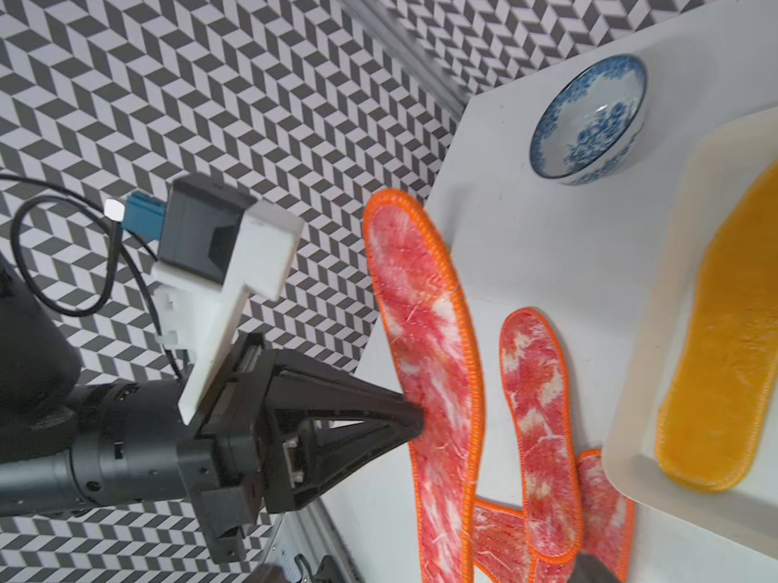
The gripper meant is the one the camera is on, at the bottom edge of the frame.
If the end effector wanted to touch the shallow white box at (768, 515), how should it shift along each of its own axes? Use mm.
right: 222 millimeters / down: 99 millimeters / forward: 107 millimeters
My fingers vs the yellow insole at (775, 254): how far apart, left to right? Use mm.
right: 254 millimeters
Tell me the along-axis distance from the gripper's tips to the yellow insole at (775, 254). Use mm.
202 millimeters
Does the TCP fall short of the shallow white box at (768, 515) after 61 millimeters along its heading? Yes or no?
yes
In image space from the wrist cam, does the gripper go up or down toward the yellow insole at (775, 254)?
up
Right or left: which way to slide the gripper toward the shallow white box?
right
